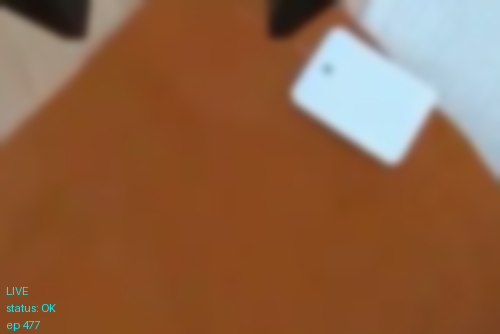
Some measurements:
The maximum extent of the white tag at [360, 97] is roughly 52 millimeters.
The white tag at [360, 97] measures 36 millimeters across.
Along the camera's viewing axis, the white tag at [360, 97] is 227 millimeters out.
